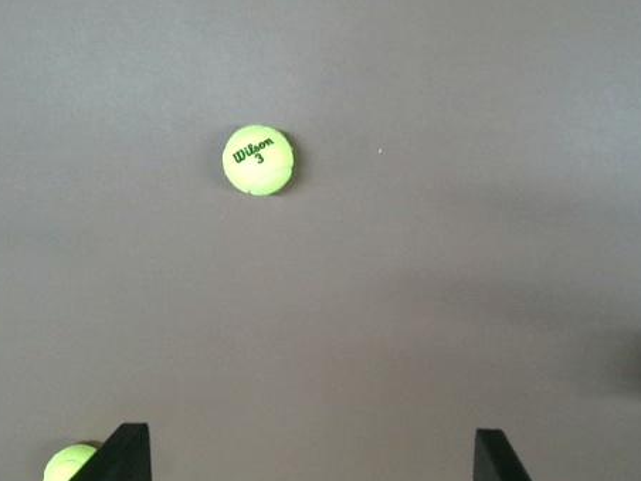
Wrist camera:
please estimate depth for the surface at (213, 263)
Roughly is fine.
The depth is 61cm.

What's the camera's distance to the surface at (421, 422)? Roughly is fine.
That's 63cm.

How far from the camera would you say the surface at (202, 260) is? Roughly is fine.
I'd say 61cm.

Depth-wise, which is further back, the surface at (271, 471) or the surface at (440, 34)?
That would be the surface at (271, 471).

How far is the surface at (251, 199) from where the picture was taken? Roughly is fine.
It's roughly 59cm from the lens.

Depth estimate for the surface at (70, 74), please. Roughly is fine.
Estimated at 58cm.

